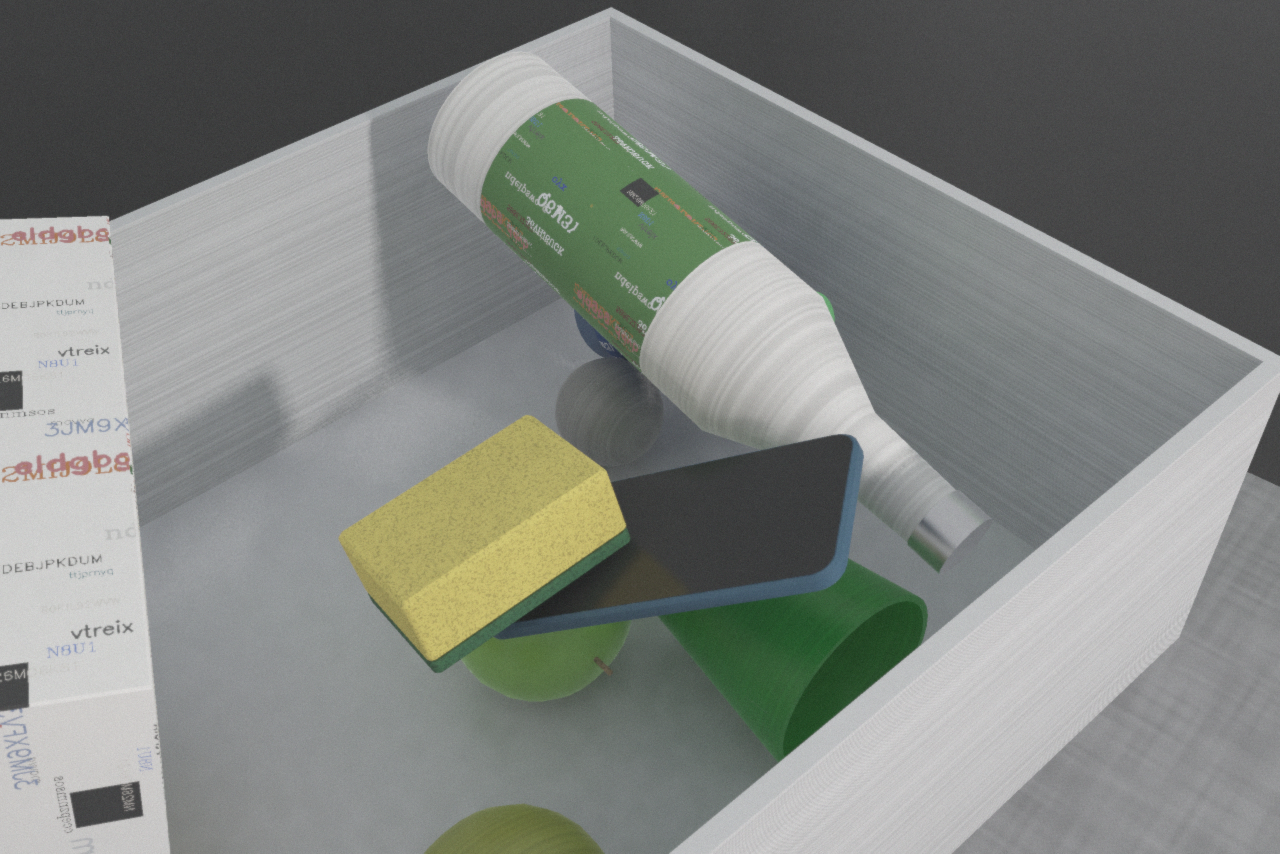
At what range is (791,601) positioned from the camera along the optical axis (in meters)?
0.540

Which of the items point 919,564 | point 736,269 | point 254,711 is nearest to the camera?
point 736,269

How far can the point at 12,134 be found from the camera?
2214mm

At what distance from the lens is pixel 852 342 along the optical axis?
0.701 m

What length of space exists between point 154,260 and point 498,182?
0.163 meters

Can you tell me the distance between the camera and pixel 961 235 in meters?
0.604

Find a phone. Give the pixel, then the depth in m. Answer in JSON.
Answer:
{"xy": [718, 537], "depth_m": 0.501}

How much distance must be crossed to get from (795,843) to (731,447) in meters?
0.329

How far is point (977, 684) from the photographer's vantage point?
45.8cm

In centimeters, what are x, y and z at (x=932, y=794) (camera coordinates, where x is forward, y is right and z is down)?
(49.1, 10.6, 13.3)

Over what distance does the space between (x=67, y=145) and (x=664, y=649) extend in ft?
6.236

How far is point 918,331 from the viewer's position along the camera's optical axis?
65.7cm

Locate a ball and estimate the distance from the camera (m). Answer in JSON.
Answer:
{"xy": [609, 411], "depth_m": 0.677}

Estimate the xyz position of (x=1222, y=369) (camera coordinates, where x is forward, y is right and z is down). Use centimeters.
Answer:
(53.0, 22.9, -2.3)

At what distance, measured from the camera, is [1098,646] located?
540 mm

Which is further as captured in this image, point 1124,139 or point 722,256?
point 1124,139

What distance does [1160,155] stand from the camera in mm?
2085

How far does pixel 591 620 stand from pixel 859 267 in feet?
0.836

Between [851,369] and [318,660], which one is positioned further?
[318,660]
